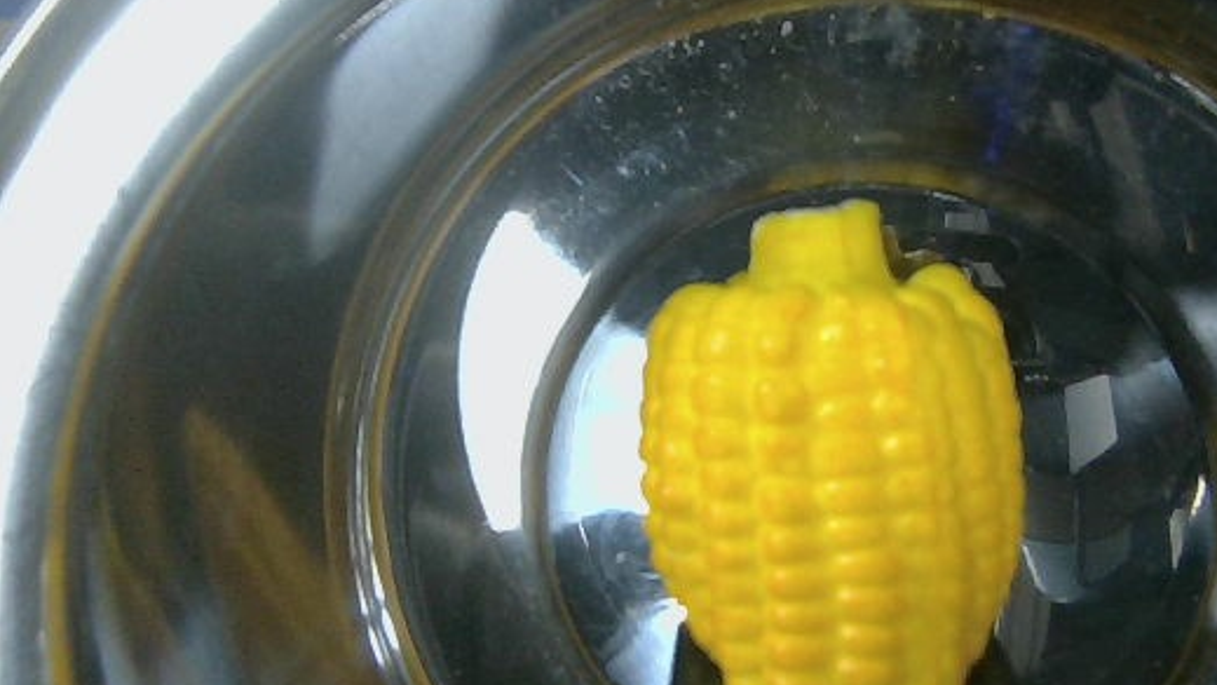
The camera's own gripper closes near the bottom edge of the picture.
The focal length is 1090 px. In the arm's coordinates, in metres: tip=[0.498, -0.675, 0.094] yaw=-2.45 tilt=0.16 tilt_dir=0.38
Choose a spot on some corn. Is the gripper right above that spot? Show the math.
Corn: at (833, 484)
Spot straight below the gripper: (834, 679)
Error right in the picture ≈ 0.003 m
Error up in the picture ≈ 0.036 m
Picture right, in the arm's axes = (cos(yaw), sin(yaw)) = (cos(-2.45), sin(-2.45)) = (-0.770, -0.638)
Picture up, in the arm's axes = (-sin(yaw), cos(yaw)) = (0.638, -0.770)
Move = error right × picture right + error up × picture up = 0.003 × (-0.770, -0.638) + 0.036 × (0.638, -0.770) = (0.021, -0.030) m
New position = tip + move = (0.498, -0.675) + (0.021, -0.030) = (0.519, -0.705) m
Length of the move = √(0.021² + (-0.030)²) = 0.037 m
Lined up (within 0.02 m)? 0.037 ≥ 0.02, so no
